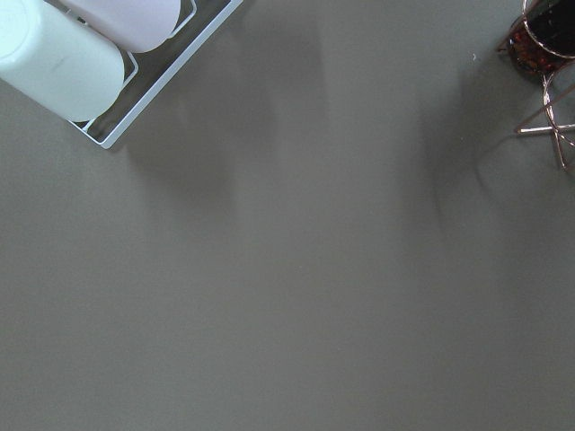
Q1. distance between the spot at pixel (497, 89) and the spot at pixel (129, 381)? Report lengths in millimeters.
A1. The estimated distance from the spot at pixel (129, 381) to the spot at pixel (497, 89) is 452 mm.

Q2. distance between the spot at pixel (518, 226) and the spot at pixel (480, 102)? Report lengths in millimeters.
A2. The estimated distance from the spot at pixel (480, 102) to the spot at pixel (518, 226) is 128 mm.

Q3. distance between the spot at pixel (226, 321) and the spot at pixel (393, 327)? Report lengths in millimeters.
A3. The estimated distance from the spot at pixel (393, 327) to the spot at pixel (226, 321) is 153 mm.

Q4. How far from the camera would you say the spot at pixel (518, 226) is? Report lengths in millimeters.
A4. The picture puts the spot at pixel (518, 226) at a depth of 395 mm.

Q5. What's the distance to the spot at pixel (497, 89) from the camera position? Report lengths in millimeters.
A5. The spot at pixel (497, 89) is at a depth of 420 mm.

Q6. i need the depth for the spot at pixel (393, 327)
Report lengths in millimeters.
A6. The distance from the camera to the spot at pixel (393, 327) is 382 mm.

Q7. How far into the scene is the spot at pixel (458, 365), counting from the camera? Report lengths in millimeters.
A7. The distance between the lens and the spot at pixel (458, 365) is 375 mm.

